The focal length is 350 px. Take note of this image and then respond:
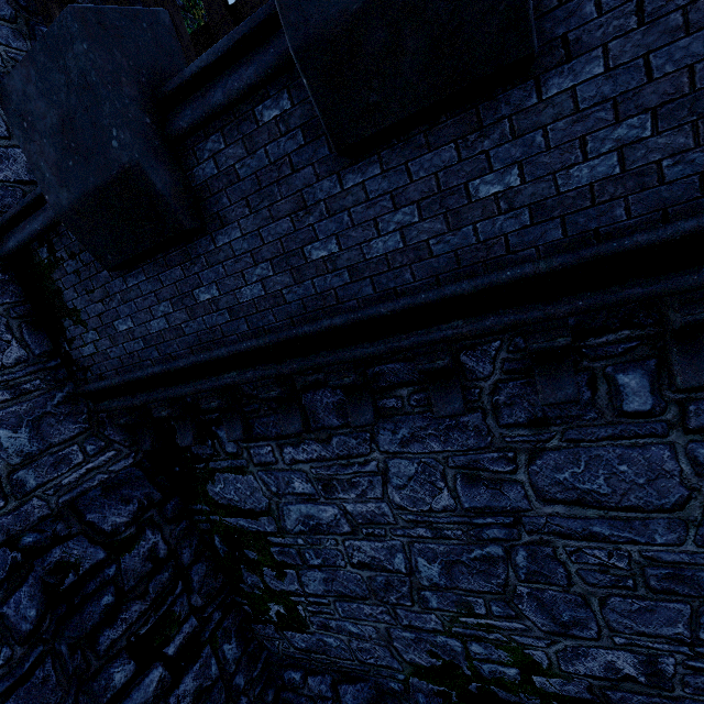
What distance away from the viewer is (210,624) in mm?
6160

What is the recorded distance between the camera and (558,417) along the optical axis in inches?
136

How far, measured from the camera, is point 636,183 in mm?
2287

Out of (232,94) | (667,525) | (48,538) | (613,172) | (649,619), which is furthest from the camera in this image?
(48,538)

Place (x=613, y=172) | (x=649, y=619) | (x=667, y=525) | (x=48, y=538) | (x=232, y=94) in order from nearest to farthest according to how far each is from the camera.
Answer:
(x=613, y=172), (x=232, y=94), (x=667, y=525), (x=649, y=619), (x=48, y=538)

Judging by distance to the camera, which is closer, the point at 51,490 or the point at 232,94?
the point at 232,94

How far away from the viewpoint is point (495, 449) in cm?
380

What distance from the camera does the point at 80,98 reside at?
299cm

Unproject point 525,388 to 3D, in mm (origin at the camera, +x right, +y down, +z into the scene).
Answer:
(1708, 363, 3471)

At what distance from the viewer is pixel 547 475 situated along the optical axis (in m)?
3.69

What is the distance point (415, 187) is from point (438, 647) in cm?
615

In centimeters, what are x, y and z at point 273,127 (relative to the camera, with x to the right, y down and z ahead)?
(-67, -192, 301)

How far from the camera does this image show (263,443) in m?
5.05

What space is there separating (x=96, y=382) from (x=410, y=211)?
5.07 meters

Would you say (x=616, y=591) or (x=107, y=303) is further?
(x=107, y=303)

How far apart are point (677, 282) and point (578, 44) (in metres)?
1.67

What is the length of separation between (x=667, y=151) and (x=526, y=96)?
36.6 inches

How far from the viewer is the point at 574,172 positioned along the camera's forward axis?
238 cm

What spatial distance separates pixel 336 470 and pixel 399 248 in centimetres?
308

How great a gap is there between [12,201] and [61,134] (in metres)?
3.02

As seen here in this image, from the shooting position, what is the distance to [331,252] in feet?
10.5

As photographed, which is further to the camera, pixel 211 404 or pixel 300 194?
pixel 211 404

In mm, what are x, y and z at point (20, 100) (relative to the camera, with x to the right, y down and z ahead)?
(-3047, -2310, 3234)
